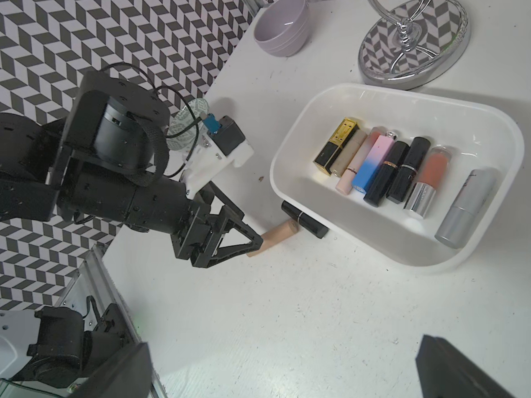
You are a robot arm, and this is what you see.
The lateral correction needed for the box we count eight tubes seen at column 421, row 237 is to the right.
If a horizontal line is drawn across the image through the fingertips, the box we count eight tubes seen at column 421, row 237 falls above it.
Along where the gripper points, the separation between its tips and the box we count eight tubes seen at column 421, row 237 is 18.9 centimeters.
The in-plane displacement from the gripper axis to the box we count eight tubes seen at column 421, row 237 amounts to 16.3 centimeters right and 8.7 centimeters down.
